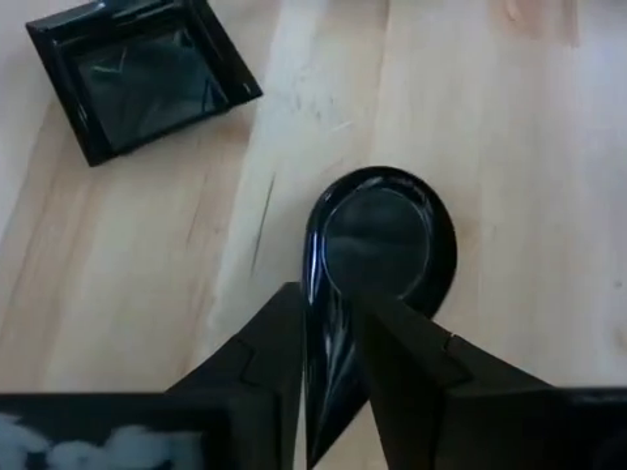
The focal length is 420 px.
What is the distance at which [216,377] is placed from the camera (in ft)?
0.199

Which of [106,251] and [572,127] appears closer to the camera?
[106,251]

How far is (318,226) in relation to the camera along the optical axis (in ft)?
0.452

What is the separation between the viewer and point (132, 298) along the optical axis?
136 mm

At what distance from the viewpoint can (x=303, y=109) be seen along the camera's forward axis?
0.165m

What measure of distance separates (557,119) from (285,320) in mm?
156

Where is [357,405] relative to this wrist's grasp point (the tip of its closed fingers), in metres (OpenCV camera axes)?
(0.006, 0.029, 0.010)

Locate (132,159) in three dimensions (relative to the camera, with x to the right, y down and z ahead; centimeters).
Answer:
(-6.5, -2.7, 15.0)

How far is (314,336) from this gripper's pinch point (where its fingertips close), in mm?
19

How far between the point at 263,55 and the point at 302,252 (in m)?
0.083

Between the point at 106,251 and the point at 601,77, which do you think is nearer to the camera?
the point at 106,251

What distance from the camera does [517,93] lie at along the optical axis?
7.07 inches

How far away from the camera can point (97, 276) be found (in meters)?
0.136

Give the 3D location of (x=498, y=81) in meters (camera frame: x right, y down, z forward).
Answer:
(0.077, -0.064, 0.180)

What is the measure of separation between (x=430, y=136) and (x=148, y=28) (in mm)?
116

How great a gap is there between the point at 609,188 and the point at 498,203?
0.158 feet

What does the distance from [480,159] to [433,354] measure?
0.117 metres

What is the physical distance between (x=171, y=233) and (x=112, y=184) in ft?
0.091

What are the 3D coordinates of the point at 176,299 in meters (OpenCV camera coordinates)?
(-0.045, 0.021, 0.137)

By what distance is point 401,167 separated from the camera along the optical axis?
16.2 cm

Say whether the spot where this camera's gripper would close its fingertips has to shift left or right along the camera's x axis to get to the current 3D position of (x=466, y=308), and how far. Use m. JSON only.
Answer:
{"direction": "right", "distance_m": 0.047}

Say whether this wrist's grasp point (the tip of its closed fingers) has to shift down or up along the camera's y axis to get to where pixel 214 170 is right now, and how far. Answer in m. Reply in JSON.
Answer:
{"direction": "up", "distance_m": 0.042}

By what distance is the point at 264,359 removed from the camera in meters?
0.067

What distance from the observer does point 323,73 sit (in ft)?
0.561

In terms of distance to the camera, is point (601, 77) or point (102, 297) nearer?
point (102, 297)
